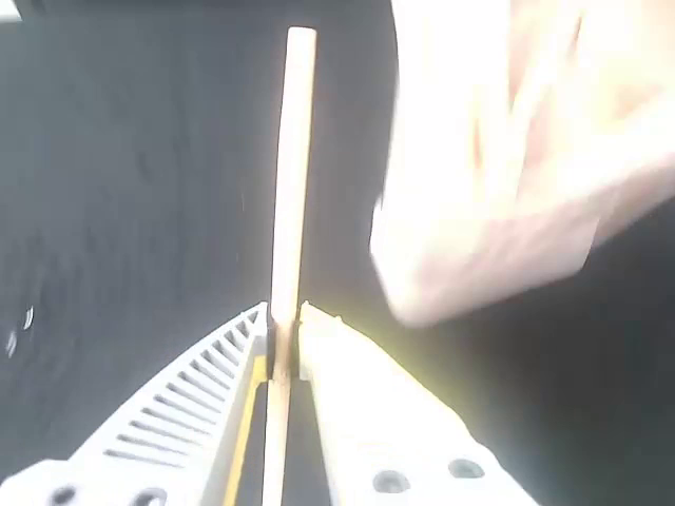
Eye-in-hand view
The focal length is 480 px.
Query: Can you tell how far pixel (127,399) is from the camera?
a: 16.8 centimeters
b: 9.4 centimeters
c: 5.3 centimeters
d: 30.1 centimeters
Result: d
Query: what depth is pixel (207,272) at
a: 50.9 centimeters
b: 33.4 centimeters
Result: b
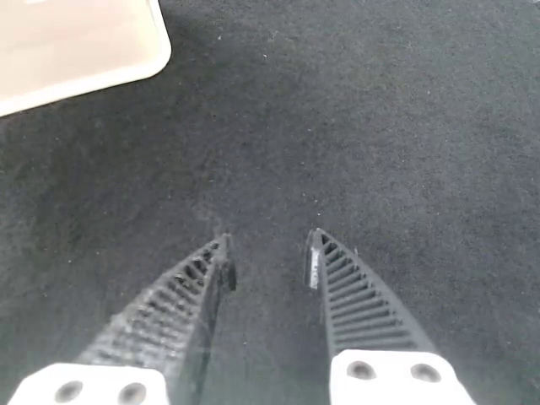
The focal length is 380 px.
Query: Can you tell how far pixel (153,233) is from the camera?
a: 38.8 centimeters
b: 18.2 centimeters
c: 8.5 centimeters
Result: b
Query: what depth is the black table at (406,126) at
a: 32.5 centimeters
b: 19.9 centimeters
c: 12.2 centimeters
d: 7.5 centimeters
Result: b
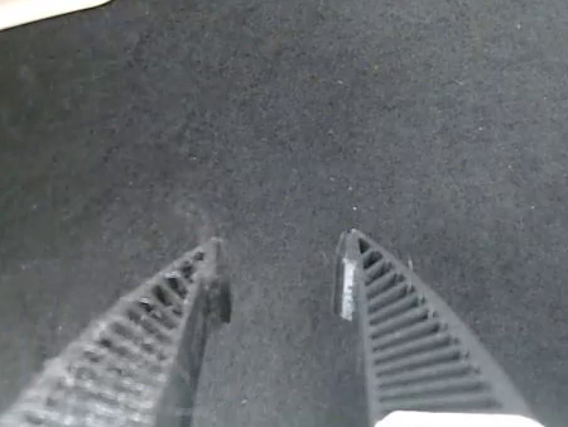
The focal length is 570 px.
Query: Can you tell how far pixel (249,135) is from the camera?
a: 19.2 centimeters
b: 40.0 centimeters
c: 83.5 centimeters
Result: a
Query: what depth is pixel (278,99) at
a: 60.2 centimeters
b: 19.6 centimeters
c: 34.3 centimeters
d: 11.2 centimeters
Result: b
